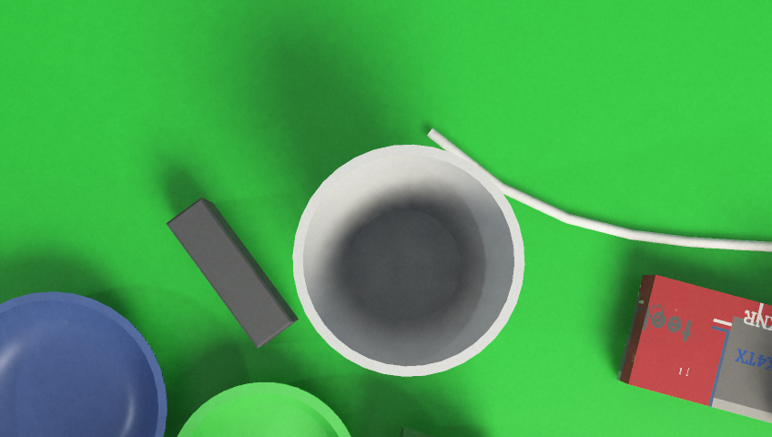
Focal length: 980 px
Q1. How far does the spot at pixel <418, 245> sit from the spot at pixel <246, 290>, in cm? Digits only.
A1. 6.8

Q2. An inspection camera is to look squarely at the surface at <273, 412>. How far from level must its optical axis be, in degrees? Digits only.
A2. 90

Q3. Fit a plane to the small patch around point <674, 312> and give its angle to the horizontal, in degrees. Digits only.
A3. 0

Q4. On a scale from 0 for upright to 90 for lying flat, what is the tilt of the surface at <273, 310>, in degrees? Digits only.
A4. 90

